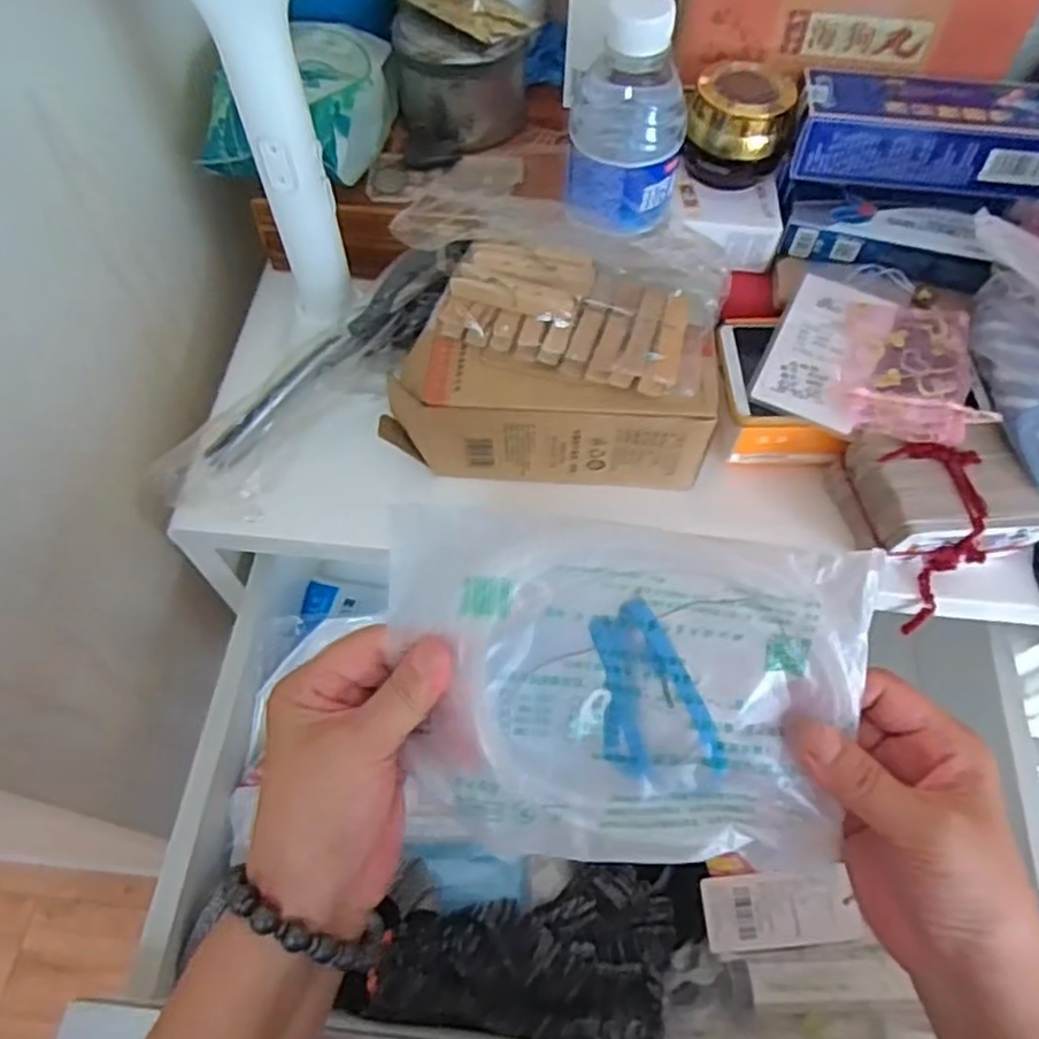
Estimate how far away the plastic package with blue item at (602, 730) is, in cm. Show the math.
Edges: (389, 621), (869, 644)
Physical size ~ 19.5 cm
Size in the image = sqrt((869 - 389)**2 + (644 - 621)**2) = 481 px
Focal length ~ 760 px
Depth = focal length * physical size / size in the image = 760 * 19.5 / 481 = 30.8 cm
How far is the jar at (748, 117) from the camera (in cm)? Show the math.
Edges: (739, 60), (739, 190)
Physical size ~ 8.0 cm
Size in the image = 190 - 60 = 130 px
Depth = focal length * physical size / size in the image = 760 * 8.0 / 130 = 46.8 cm
